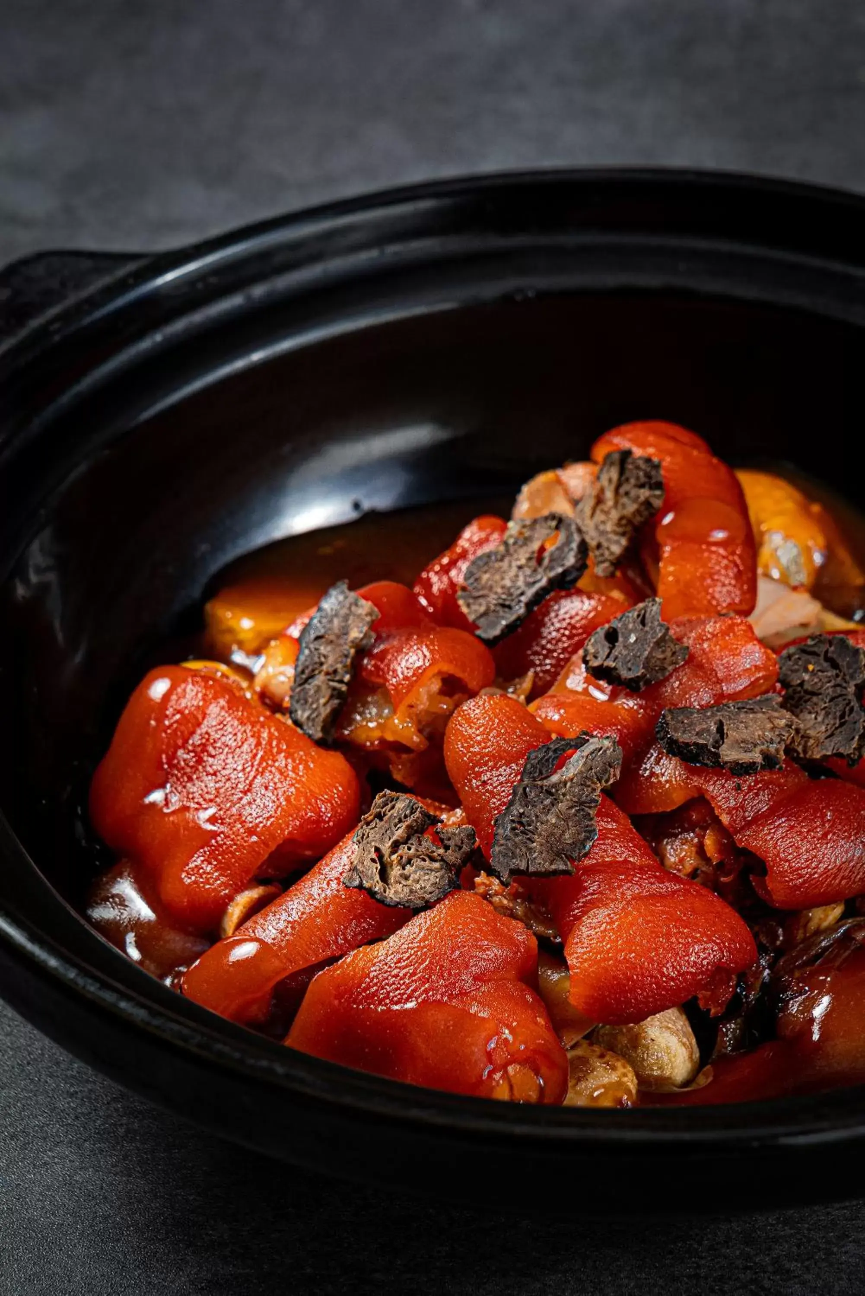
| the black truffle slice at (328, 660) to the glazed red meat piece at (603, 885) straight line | 9.2 cm |
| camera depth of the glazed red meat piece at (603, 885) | 40.8 cm |
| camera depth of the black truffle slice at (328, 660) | 46.5 cm |
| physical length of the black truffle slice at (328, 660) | 3.5 cm |
